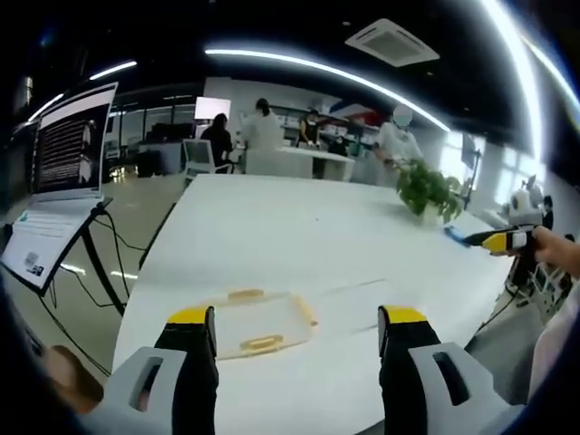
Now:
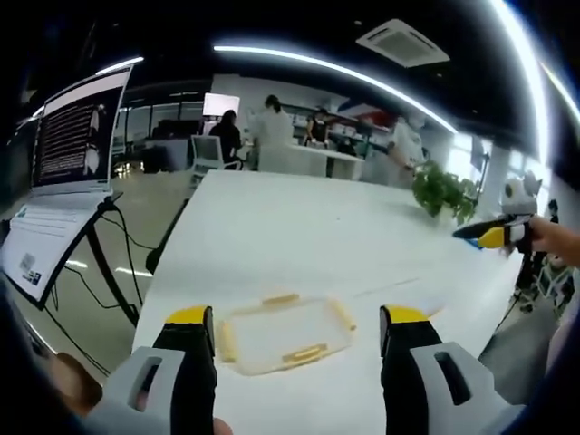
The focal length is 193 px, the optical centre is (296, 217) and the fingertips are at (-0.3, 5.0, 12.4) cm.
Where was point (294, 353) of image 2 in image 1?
[250, 341]
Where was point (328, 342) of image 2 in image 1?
[285, 334]
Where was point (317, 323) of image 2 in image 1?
[279, 317]
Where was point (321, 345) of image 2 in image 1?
[276, 336]
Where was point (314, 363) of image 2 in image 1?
[272, 353]
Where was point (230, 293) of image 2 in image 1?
[204, 288]
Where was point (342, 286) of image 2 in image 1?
[317, 282]
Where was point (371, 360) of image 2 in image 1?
[330, 354]
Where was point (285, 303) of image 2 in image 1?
[250, 297]
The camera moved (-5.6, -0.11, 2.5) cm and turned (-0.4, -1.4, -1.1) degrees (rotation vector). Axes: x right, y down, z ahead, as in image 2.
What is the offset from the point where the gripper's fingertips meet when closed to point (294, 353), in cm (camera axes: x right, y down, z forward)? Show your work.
In image 1: (250, 341)
Lens distortion: too large to triangulate
Depth by eye ~ 18.6 cm
Right of the camera ~ -0.1 cm
Down from the camera ~ 16.1 cm
From the fingertips = (right, down, depth) - fingertips = (-0.1, 16.1, 18.6) - (-0.3, 5.0, 12.4) = (0.2, 11.1, 6.2) cm
Would closing now pinch that exact spot? no
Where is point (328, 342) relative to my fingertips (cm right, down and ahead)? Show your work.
In image 1: (285, 334)
Lens distortion: too large to triangulate
Depth by eye ~ 23.6 cm
Right of the camera ~ 4.7 cm
Down from the camera ~ 18.2 cm
From the fingertips = (right, down, depth) - fingertips = (4.7, 18.2, 23.6) - (-0.3, 5.0, 12.4) = (5.0, 13.2, 11.2) cm
Would closing now pinch that exact spot? no
